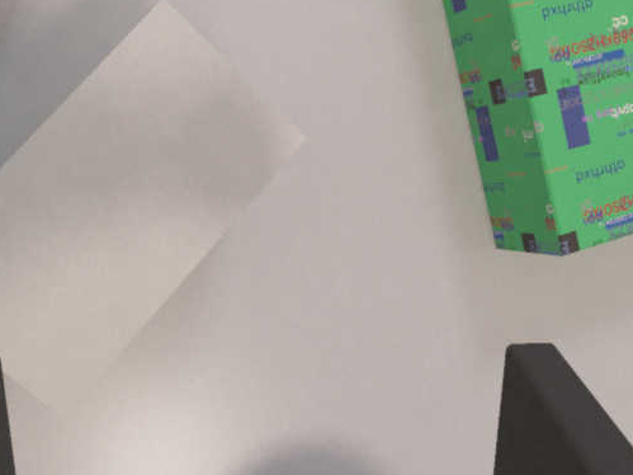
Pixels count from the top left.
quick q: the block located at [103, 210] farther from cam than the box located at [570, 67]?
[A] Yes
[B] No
[B]
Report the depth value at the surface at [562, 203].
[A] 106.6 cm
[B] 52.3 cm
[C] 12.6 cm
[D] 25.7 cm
[D]
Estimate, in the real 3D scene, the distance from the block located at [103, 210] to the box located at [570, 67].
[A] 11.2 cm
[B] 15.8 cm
[B]
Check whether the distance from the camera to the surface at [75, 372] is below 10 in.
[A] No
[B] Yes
[B]
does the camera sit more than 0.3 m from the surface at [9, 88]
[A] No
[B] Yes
[A]
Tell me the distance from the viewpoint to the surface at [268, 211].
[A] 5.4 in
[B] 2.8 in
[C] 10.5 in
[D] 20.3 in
[C]
